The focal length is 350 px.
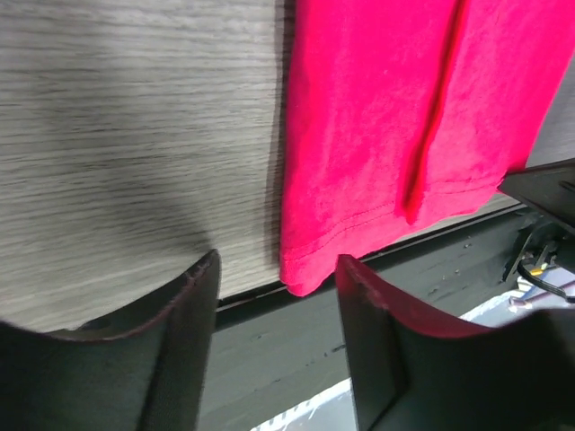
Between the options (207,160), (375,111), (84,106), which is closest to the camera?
(84,106)

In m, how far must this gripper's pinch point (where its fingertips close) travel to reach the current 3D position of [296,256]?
0.019

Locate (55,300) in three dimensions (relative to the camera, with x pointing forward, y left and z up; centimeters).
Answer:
(12.4, 8.3, -2.9)

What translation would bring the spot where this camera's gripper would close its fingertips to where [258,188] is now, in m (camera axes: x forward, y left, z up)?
(-0.002, 0.009, 0.030)

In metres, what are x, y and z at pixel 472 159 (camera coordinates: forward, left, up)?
(0.211, -0.111, 0.035)

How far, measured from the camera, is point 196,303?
109mm

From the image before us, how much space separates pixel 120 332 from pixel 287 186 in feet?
0.314

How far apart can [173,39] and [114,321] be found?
80 millimetres

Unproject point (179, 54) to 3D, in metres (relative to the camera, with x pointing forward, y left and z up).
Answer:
(0.107, 0.033, 0.050)

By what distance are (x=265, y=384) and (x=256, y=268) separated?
9.5cm

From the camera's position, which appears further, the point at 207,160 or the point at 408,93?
the point at 408,93

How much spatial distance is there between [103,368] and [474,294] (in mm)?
373

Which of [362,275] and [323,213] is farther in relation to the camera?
[323,213]

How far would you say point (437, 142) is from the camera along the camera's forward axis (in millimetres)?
184

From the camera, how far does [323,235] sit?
17.1 cm

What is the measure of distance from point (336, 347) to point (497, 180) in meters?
0.160

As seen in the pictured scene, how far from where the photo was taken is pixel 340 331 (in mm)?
240

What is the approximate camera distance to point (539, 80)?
8.49 inches

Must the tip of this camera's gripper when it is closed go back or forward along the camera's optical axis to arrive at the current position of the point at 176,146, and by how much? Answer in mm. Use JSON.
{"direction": "back", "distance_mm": 29}

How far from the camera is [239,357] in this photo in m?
0.193

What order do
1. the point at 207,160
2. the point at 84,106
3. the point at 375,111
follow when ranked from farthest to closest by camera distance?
the point at 375,111 → the point at 207,160 → the point at 84,106

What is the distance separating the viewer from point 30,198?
104 mm

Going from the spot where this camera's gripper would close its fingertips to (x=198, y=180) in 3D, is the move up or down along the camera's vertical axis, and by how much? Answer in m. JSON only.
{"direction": "up", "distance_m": 0.032}

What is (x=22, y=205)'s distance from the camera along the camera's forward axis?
0.104 metres

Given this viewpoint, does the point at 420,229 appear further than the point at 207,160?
Yes

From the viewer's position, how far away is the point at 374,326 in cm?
9.3

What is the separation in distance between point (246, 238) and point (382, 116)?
0.273 feet
